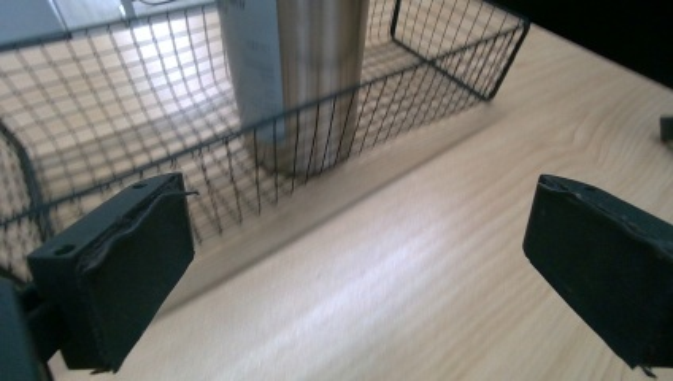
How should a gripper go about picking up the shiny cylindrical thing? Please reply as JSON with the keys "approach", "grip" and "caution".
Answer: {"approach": "come in from above the basket rim so the wire sides are not snagged", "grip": "close the fingers on opposite sides of the cylinder with steady, moderate pressure", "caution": "the smooth surface may be slippery and it may hold liquid, so keep it upright"}
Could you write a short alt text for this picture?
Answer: A robot gripper's two dark fingers reach over a pale wooden surface toward a wire basket with a metallic cylinder in it.
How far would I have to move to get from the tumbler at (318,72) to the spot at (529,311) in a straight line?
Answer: 185 millimetres
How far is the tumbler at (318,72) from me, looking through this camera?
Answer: 196 millimetres
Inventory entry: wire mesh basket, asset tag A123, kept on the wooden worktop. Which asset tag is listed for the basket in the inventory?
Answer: The basket's asset tag is listed as A123.
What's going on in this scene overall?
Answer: Two dark gripper fingers are held open above a light surface with a wood grain. Beyond them is a black wire mesh basket with a silvery cylinder standing in it, and bright light reflects off the surface. The image is somewhat blurry.
